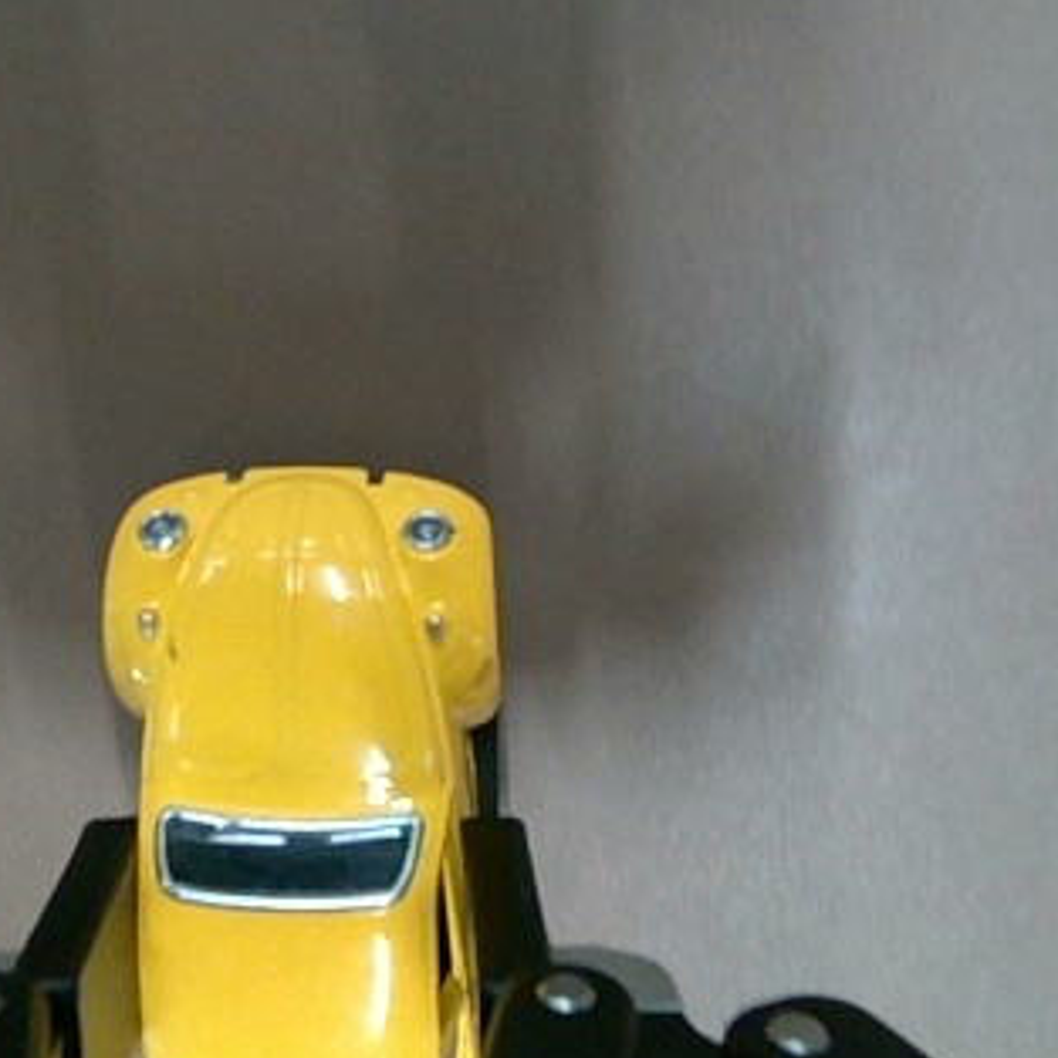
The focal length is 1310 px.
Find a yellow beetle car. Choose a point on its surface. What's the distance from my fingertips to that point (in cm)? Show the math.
Where the fingertips would meet: pixel (307, 880), depth ≈ 16.4 cm
Yellow beetle car: pixel (299, 620), depth ≈ 14.3 cm
Ahead = object depth − fingertip depth = 14.3 − 16.4 = -2.1 cm
Right of the fingertips ≈ 0.0 cm
Down from the fingertips ≈ -3.6 cm
Total distance = √(ahead² + right² + down²) = √((-2.1)² + 0.0² + (-3.6)²) = 4.2 cm
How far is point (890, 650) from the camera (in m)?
0.158
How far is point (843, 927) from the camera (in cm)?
16.7
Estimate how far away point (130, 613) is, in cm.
15.1
